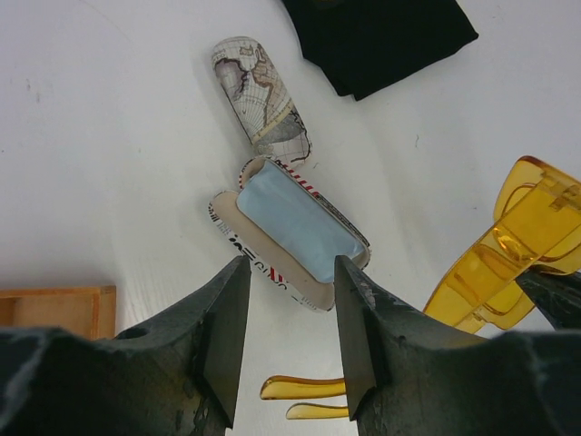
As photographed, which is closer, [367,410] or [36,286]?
[367,410]

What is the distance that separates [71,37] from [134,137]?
12.8 cm

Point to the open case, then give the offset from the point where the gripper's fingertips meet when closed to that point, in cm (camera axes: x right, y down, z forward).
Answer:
(222, 218), offset (-6.5, -1.8, 17.9)

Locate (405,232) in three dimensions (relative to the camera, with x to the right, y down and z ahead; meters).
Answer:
(0.128, 0.017, 0.416)

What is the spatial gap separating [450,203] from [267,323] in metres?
0.263

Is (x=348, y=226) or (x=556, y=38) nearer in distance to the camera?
(x=348, y=226)

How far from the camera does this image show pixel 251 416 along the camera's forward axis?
1.153ft

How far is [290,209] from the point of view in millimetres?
360

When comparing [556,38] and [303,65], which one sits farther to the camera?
[556,38]

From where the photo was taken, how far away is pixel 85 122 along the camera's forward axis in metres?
0.361

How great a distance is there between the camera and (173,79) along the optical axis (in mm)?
387

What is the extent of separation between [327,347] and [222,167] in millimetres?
223

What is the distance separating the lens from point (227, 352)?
97 mm

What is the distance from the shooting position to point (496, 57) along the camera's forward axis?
0.483 meters

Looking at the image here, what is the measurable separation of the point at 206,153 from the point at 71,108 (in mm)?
143

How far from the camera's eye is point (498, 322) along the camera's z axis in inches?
8.79

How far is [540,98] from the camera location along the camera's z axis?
48.8 centimetres

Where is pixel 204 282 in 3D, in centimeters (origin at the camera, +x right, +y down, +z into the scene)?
(-9.3, 6.6, 36.2)
